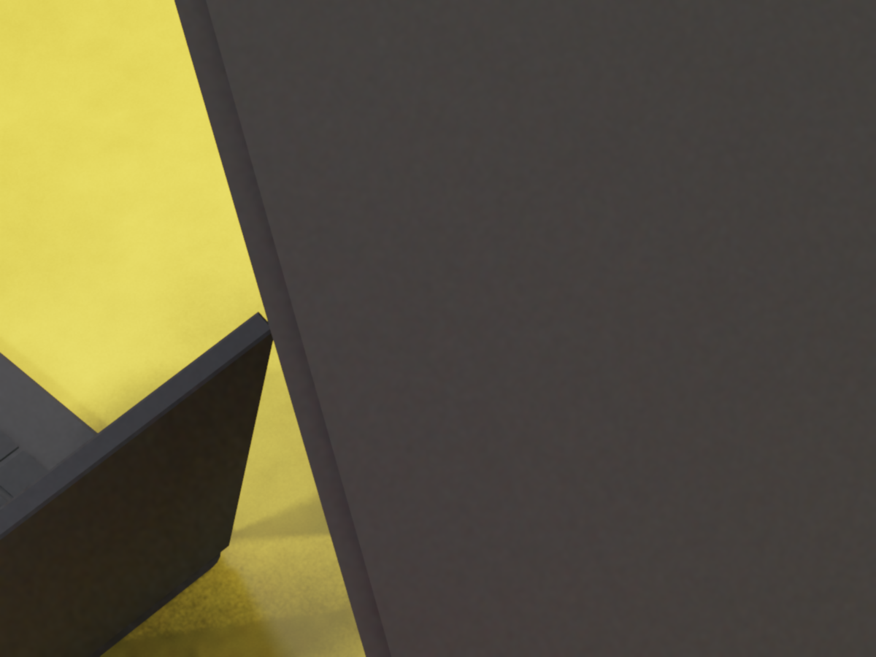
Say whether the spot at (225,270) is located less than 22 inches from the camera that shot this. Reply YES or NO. NO.
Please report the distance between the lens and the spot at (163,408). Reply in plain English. The depth of the spot at (163,408) is 40.0 inches.
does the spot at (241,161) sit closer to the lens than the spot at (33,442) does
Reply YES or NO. YES.
